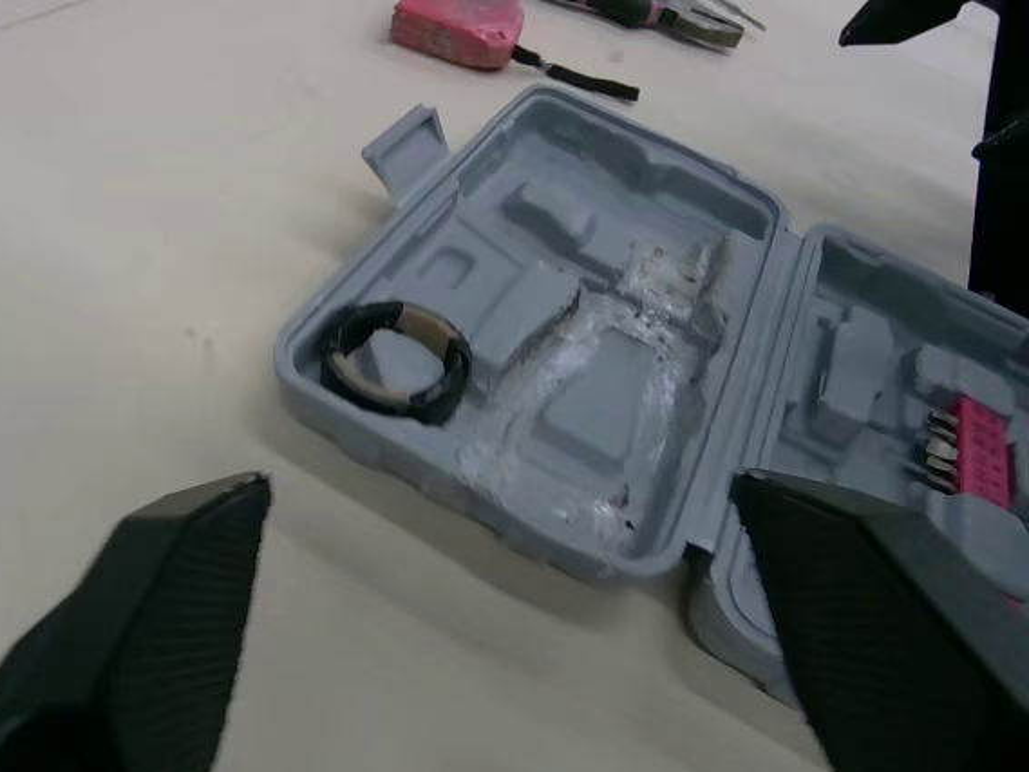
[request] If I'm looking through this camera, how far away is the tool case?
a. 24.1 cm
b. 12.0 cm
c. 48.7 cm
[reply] a
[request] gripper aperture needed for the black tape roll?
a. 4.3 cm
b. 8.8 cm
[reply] a
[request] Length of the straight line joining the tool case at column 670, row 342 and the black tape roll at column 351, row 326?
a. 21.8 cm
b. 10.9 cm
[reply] b
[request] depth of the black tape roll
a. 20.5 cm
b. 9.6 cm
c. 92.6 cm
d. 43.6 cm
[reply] a
